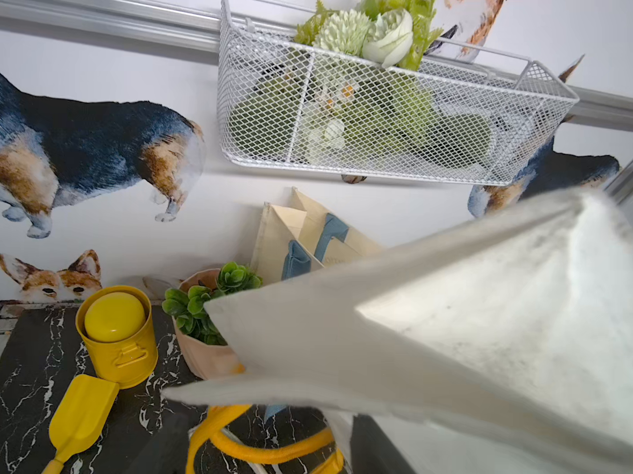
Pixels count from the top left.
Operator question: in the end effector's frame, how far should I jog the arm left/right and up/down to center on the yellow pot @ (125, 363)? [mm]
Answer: 196 millimetres to the left, then 210 millimetres down
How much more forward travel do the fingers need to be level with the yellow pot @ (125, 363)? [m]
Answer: About 0.239 metres
